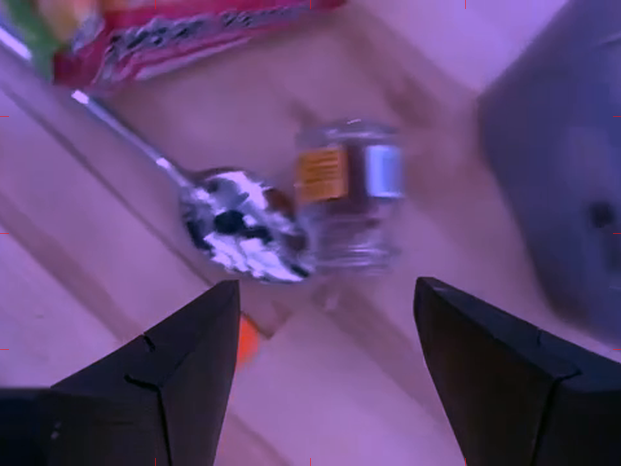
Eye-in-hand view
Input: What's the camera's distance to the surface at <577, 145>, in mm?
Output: approximately 137 millimetres
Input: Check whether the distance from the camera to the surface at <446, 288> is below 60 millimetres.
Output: no
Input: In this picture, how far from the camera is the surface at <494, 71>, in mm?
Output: approximately 196 millimetres
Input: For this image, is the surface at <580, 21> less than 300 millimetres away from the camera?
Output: yes
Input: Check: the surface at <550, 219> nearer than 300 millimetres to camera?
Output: yes
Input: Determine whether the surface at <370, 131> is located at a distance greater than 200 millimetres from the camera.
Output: no
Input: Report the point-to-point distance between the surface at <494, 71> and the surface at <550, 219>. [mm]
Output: approximately 77 millimetres
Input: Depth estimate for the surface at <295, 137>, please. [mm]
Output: approximately 189 millimetres
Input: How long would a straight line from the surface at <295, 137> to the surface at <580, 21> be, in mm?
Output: approximately 109 millimetres
